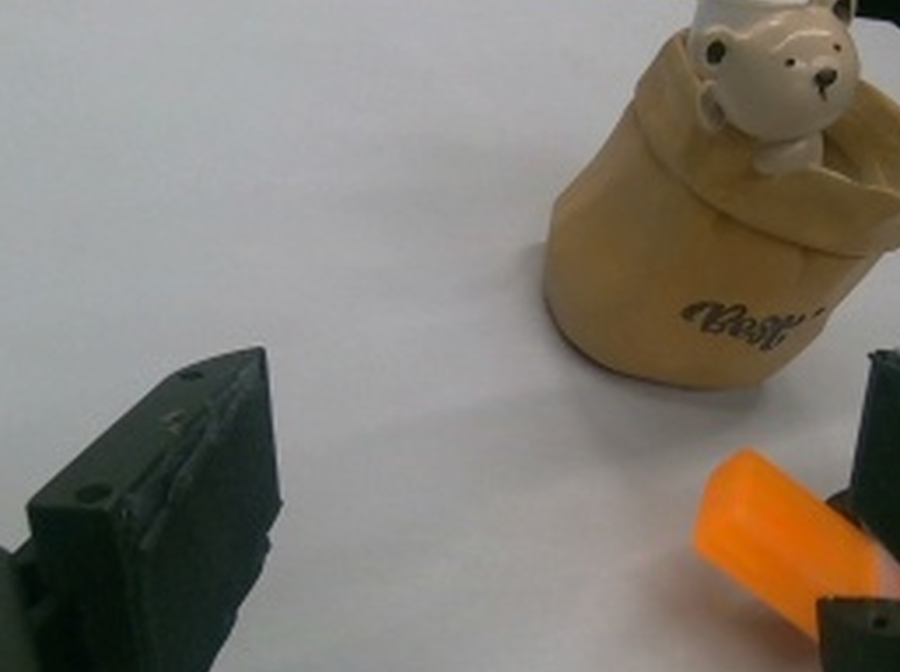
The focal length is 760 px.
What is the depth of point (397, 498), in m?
0.171
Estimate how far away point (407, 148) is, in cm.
25.7
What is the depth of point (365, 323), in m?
0.201
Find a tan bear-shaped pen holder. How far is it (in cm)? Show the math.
Pixel: (761, 180)
Edges: (634, 372), (849, 40)
Apparent span = sqrt((849 - 634)^2 + (372 - 40)^2) = 396 px
Real span ≈ 9.4 cm
Distance from the camera = focal length * real span / apparent span = 760 * 9.4 / 396 = 18.0 cm
